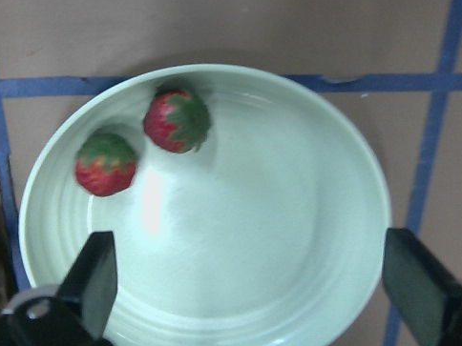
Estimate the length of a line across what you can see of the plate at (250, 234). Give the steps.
Real size ≈ 19.0 cm
Edge pixels: (20, 213), (389, 213)
Size in the image = 389 - 20 = 369 px
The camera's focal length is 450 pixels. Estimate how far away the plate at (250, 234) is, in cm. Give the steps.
Depth = focal length × real size / size in the image = 450 × 19.0 / 369 = 23.2 cm
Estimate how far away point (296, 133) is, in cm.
23.0
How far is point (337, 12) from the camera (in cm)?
22.0
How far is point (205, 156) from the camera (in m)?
0.239
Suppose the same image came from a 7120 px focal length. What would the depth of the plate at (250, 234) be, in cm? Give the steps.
Depth = focal length × real size / size in the image = 7120 × 19.0 / 369 = 366.6 cm
